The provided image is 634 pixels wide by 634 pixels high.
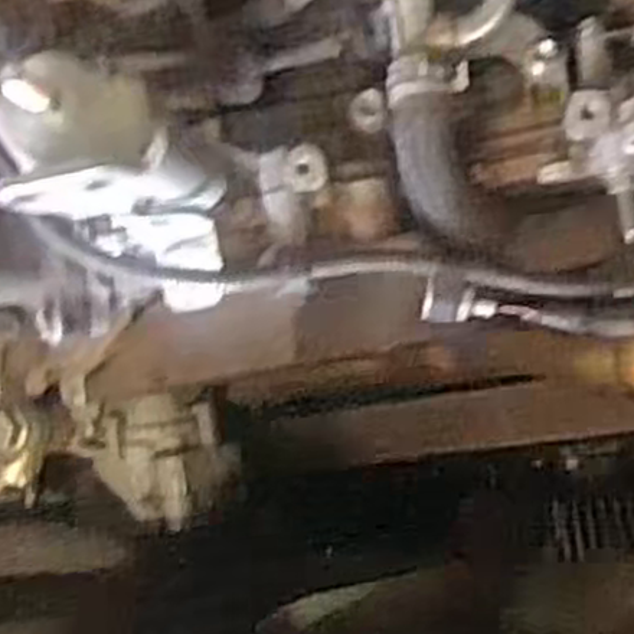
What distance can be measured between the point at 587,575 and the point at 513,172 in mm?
235

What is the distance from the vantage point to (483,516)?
59.9 centimetres

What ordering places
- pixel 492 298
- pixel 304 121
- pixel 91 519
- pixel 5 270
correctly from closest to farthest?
1. pixel 492 298
2. pixel 5 270
3. pixel 304 121
4. pixel 91 519

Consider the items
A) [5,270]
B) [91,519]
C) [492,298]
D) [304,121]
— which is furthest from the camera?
[91,519]

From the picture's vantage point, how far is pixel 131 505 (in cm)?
55.8

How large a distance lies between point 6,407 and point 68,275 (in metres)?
0.124

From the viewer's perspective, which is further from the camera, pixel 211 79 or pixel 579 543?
pixel 579 543

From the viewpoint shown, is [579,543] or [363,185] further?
[579,543]

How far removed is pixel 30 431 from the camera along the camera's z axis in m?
0.542

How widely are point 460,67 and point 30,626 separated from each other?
31.3 centimetres

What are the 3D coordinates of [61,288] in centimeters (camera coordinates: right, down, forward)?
(-10.1, -1.1, 43.8)

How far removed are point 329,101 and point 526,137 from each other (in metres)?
0.089

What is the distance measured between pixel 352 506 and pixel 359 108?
0.761ft

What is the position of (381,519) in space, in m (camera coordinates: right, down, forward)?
(0.036, 0.112, 0.599)

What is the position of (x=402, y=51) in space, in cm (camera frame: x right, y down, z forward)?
(3.5, -10.6, 44.8)

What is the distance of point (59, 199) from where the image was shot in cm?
34.3

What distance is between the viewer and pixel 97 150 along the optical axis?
0.355 m

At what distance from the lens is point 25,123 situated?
0.362 meters

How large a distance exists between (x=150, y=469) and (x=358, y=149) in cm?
20.3

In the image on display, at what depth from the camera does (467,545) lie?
59.3cm

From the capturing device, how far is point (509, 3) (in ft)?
1.471

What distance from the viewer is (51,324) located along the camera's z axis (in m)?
0.438

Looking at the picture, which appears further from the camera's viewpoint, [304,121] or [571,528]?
[571,528]
